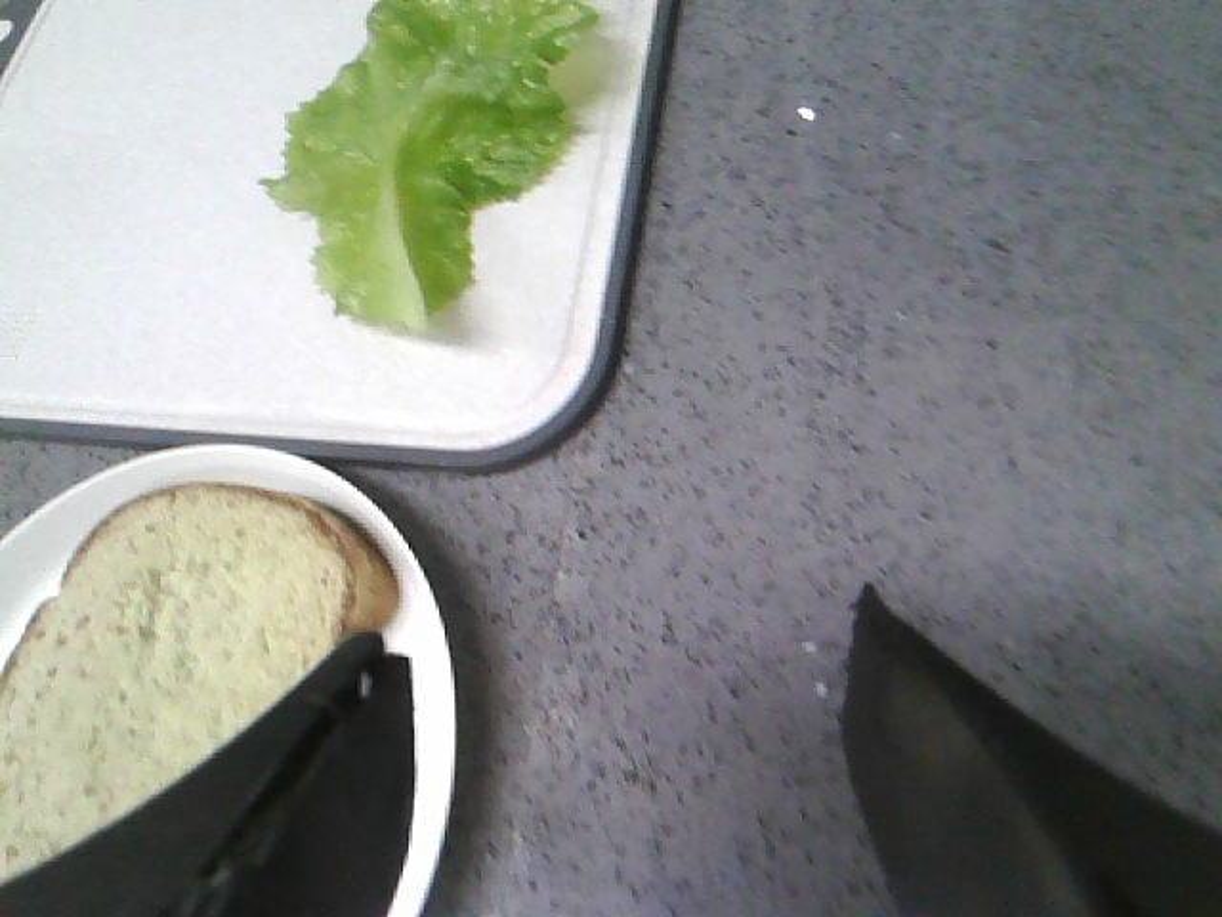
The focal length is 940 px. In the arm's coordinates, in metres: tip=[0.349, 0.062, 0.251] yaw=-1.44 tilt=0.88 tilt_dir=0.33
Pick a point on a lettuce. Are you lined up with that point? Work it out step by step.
Lettuce: at (430, 153)
Where the gripper would land if lowered vertically: (761, 823)
Offset right in the picture ≈ -0.091 m
Offset up in the picture ≈ 0.220 m
Picture right, in the arm's axes = (cos(yaw), sin(yaw)) = (cos(-1.44), sin(-1.44)) = (0.130, -0.991)
Picture up, in the arm's axes = (-sin(yaw), cos(yaw)) = (0.991, 0.130)
Move = offset right × picture right + offset up × picture up = -0.091 × (0.130, -0.991) + 0.220 × (0.991, 0.130) = (0.206, 0.119) m
New position = tip + move = (0.349, 0.062) + (0.206, 0.119) = (0.555, 0.181) m
Distance to move = √(0.206² + 0.119²) = 0.238 m
Lined up (within 0.02 m)? 0.238 ≥ 0.02, so no
